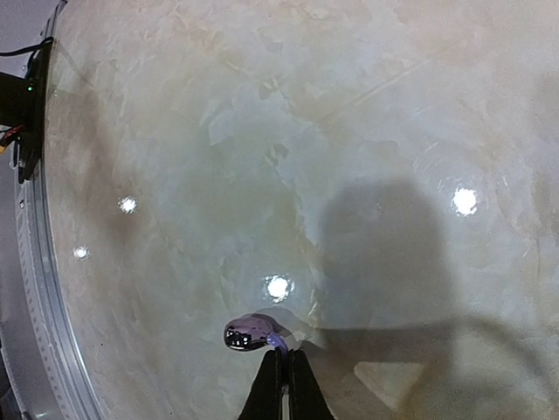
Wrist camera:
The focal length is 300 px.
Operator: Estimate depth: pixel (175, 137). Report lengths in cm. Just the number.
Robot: 13.6
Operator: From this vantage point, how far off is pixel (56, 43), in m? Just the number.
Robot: 0.271
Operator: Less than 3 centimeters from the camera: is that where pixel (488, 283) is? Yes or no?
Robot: no
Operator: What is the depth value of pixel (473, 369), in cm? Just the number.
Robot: 7.3
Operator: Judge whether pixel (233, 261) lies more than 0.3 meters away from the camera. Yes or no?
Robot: no
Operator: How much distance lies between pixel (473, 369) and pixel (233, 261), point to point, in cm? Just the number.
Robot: 9.8
